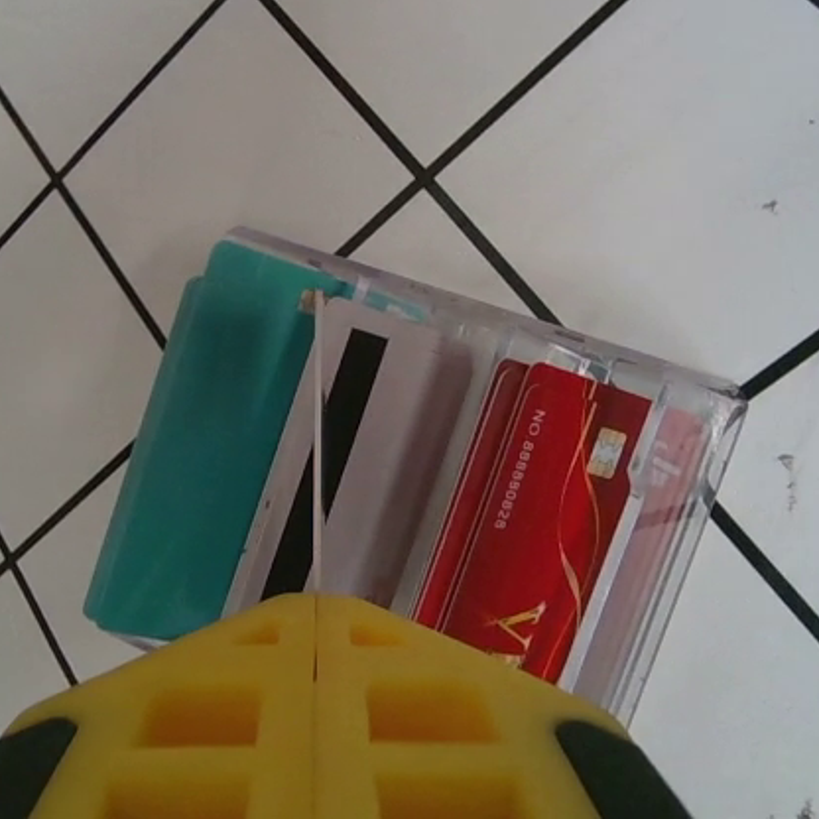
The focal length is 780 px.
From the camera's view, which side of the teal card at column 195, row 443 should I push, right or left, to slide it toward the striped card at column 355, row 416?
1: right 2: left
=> 2: left
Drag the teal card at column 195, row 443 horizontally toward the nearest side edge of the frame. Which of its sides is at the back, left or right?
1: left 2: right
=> 2: right
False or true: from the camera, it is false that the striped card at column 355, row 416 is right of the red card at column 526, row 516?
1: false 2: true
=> 2: true
